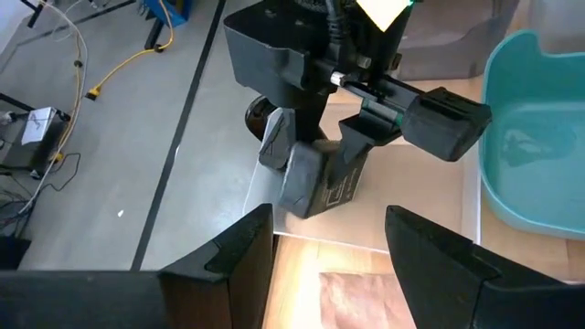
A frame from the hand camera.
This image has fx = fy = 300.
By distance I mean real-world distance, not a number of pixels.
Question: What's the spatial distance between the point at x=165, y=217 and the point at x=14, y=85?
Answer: 333 cm.

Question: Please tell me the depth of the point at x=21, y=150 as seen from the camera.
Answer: 238 cm.

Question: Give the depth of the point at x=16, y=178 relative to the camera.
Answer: 236 cm.

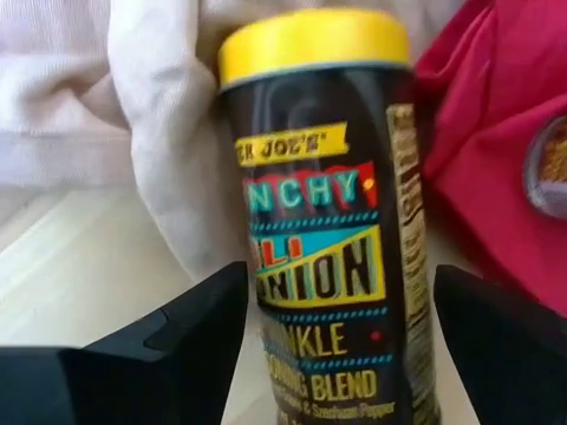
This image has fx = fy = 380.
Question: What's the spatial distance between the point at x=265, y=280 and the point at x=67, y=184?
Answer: 7 cm.

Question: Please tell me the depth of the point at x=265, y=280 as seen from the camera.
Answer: 9 cm.

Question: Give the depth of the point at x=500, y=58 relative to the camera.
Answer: 11 cm.

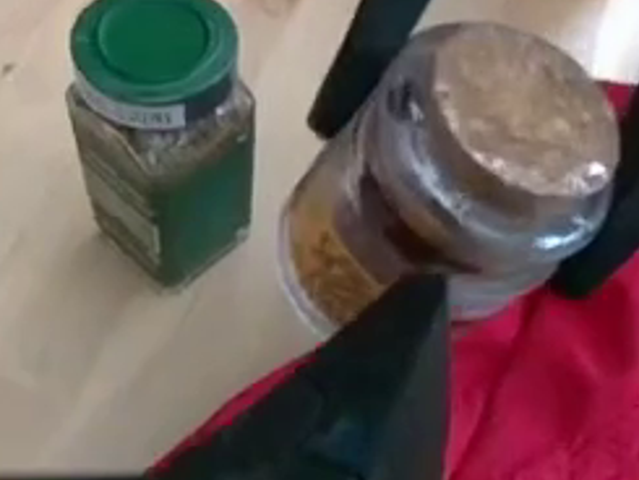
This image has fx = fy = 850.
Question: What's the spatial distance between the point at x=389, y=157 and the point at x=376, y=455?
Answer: 6 cm.

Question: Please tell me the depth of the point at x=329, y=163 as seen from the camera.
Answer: 13 cm.

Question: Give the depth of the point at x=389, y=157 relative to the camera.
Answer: 11 cm.

